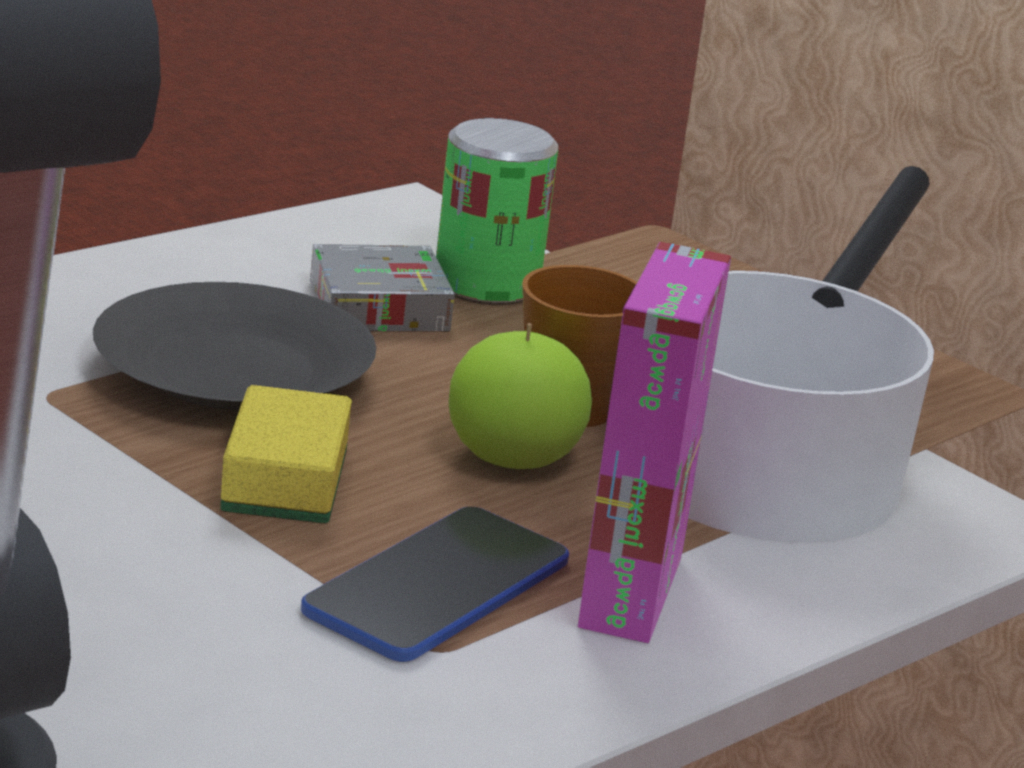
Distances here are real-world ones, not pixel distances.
Straight-line distance, the spot at pixel (342, 109) to the spot at pixel (327, 484): 11 feet.
The distance between the camera and the box seen at (384, 285) comes out to 5 feet.
Seen from the camera, the sponge seen at (286, 454) lies at a depth of 4 feet.
In camera coordinates, the plate seen at (232, 341) has a depth of 5 feet.
Along the camera's viewing axis, the phone seen at (434, 583) is 4 feet out.
The Euclidean distance from the phone seen at (434, 583) to the plate seen at (232, 341) measures 1 foot.
